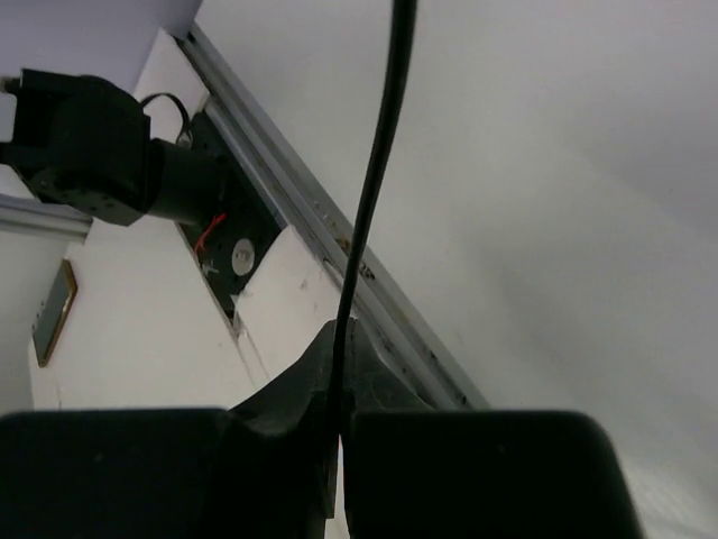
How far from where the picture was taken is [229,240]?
36.7 cm

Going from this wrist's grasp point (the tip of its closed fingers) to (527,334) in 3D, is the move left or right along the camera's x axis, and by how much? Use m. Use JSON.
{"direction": "right", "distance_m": 0.079}

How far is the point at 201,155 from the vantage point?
0.364 m

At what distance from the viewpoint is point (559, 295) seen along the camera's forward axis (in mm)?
189

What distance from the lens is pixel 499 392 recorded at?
201 mm

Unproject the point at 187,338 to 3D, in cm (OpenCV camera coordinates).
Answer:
(-16.1, 6.1, 41.0)

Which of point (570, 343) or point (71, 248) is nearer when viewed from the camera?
point (570, 343)

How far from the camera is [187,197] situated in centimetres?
34.9

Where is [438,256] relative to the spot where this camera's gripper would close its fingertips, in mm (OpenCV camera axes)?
(46, -28, 84)

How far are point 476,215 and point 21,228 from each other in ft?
2.053

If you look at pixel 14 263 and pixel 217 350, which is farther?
pixel 14 263

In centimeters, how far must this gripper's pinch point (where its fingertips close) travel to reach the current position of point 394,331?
10.0

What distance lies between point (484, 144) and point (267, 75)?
227mm

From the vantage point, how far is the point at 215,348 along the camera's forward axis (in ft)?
1.228

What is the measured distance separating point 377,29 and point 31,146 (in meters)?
0.226

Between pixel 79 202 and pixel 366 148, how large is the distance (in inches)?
7.77

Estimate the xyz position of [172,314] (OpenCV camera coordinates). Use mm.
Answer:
(-187, 42, 437)

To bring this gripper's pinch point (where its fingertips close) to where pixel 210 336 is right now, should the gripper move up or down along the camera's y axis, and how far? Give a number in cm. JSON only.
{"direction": "down", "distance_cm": 3.6}

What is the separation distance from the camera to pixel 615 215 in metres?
0.177

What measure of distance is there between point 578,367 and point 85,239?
69.3cm

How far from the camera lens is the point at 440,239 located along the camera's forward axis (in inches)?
9.19

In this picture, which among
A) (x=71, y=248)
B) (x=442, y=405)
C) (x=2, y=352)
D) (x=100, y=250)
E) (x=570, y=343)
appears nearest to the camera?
(x=570, y=343)

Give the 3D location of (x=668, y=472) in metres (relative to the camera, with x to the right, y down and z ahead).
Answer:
(0.109, 0.071, 0.155)

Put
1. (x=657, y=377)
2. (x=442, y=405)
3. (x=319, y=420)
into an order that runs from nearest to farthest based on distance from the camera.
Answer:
(x=319, y=420) → (x=657, y=377) → (x=442, y=405)

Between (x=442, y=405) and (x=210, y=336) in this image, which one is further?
(x=210, y=336)

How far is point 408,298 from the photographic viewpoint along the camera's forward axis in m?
0.242

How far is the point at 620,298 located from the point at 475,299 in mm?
63
